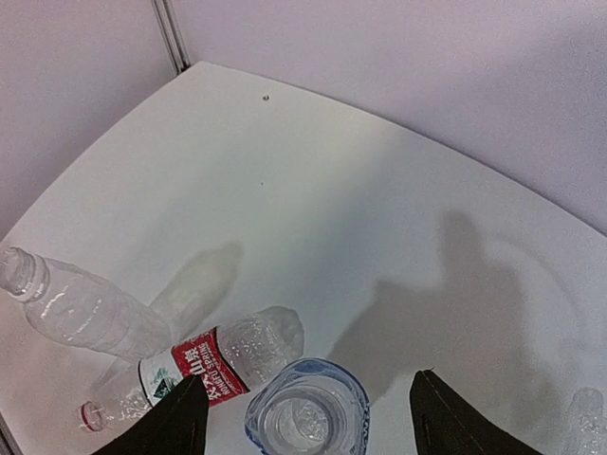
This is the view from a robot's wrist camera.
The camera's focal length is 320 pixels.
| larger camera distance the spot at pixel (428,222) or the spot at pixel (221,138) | the spot at pixel (221,138) |
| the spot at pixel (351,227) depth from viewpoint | 37.5 cm |
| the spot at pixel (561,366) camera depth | 26.1 cm |
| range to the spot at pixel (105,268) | 36.4 cm |
